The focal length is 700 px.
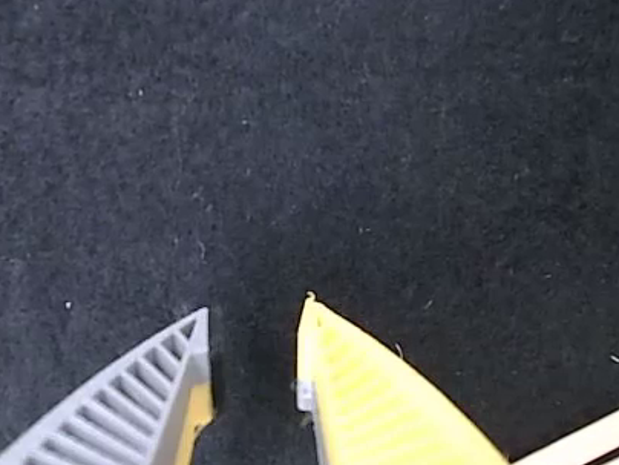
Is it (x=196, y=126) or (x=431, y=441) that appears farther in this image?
(x=196, y=126)

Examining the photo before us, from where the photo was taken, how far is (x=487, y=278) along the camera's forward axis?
137mm

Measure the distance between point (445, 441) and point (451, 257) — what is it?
50mm

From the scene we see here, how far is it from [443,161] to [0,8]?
0.296 ft

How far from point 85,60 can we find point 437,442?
94mm

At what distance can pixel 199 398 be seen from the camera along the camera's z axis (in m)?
0.11

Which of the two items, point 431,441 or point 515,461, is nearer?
point 431,441

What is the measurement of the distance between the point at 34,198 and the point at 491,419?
9.8cm

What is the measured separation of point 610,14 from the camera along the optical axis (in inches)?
5.37

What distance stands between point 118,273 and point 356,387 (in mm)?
55

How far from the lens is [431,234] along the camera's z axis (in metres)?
0.14

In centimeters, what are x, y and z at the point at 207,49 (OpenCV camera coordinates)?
(-2.0, -3.5, 13.3)

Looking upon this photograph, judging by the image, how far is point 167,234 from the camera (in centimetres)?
13.4

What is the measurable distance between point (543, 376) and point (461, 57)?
0.207 feet

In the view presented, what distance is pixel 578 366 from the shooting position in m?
0.14

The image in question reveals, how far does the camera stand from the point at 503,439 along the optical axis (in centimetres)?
13.8

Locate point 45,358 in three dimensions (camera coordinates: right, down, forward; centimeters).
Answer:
(-5.1, 2.4, 13.3)

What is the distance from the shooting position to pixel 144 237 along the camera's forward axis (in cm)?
13.4

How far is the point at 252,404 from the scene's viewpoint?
13.6 cm

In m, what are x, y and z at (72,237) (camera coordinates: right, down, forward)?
(-0.046, 0.001, 0.133)
